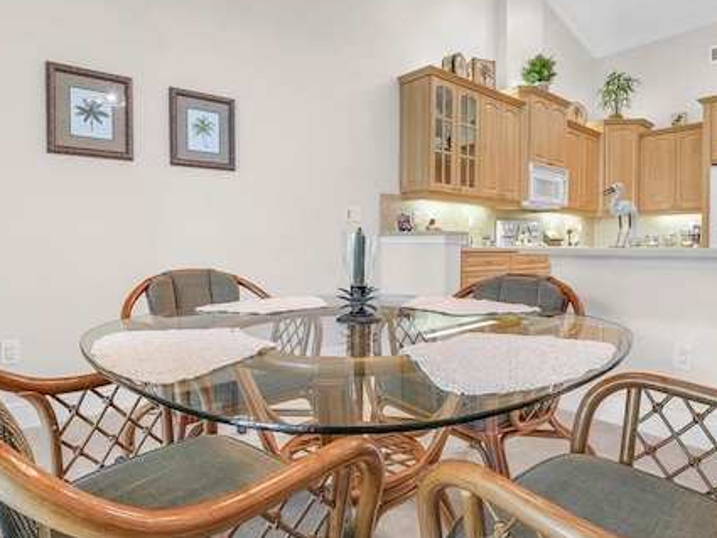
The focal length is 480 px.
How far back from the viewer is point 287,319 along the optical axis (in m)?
1.56

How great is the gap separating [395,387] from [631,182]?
5.51 meters

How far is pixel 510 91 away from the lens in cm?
449

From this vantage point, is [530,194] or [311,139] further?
[530,194]

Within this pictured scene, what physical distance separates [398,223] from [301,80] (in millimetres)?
1350

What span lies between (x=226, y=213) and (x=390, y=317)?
1862mm

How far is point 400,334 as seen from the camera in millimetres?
1342

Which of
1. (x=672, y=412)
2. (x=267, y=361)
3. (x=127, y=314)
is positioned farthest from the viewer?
(x=672, y=412)

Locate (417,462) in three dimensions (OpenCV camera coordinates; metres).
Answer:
(0.17, 0.54, 1.38)

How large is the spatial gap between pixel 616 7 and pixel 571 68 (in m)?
0.75

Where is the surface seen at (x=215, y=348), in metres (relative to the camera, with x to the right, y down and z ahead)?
(-0.34, 0.18, 1.14)

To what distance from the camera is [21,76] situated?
2381 millimetres

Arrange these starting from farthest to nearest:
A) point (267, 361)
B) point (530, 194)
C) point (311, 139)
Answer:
point (530, 194), point (311, 139), point (267, 361)

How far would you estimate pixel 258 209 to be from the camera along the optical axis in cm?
321

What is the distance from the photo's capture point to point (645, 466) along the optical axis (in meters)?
2.09

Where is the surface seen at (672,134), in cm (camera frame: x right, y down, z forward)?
(344, -149, 519)

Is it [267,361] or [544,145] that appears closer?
[267,361]

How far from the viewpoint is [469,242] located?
453 cm

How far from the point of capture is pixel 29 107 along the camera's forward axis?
241 cm

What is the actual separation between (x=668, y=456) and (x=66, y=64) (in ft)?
11.4

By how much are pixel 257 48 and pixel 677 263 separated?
9.00 ft

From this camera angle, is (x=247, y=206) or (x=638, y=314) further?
(x=247, y=206)

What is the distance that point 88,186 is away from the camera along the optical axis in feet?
8.53
